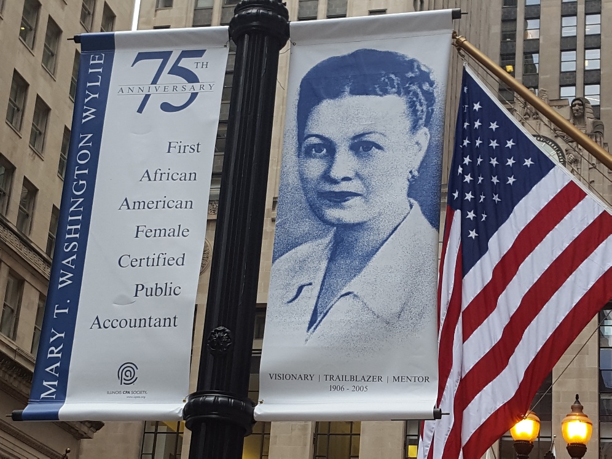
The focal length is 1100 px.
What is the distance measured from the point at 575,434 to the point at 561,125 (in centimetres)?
857

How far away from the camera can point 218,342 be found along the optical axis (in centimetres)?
862

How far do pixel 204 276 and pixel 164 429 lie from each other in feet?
25.8

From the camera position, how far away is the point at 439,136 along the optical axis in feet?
32.9

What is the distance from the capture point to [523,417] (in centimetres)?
1168

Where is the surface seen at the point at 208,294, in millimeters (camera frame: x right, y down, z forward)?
(-803, 532, 9047)

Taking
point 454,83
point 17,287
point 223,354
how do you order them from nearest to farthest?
point 223,354 < point 17,287 < point 454,83

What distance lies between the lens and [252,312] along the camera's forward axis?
29.1ft

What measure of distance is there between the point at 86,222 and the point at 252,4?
2501 millimetres

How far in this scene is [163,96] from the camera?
10.5 metres

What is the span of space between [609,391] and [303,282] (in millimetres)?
40909

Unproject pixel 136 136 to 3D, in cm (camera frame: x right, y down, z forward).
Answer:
(-160, -88, 1037)

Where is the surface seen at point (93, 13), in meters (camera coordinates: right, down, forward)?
(-9.55, -9.71, 49.22)

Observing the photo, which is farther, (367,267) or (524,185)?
(524,185)

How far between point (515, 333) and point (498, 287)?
1.71ft

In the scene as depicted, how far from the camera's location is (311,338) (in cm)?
920

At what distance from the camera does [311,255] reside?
956 cm

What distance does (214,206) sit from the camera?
2156 inches

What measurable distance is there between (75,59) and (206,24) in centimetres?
1558

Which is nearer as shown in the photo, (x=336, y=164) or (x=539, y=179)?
(x=336, y=164)

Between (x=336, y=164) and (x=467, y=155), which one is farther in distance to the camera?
(x=467, y=155)

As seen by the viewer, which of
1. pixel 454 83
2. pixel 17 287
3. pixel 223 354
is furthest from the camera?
pixel 454 83

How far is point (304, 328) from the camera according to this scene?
927 cm
